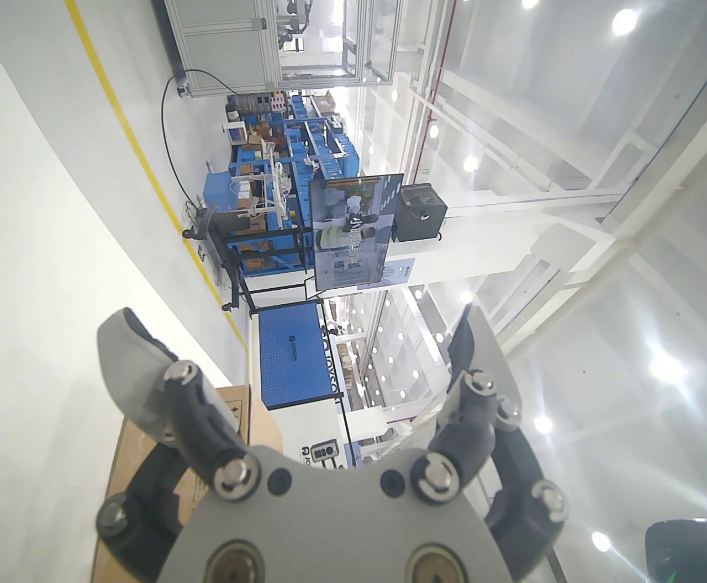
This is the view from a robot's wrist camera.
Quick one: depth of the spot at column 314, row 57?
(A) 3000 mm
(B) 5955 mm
A

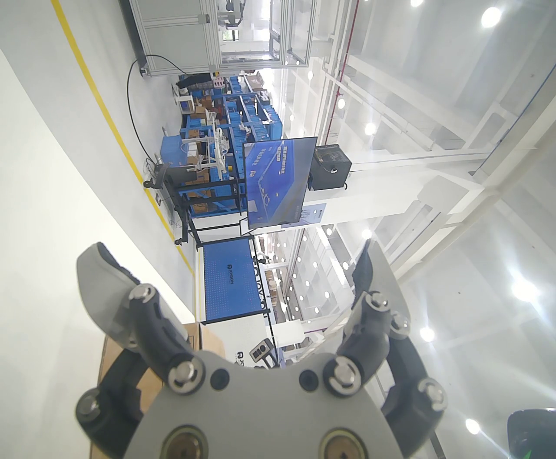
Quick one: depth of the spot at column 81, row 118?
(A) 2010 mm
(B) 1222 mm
B

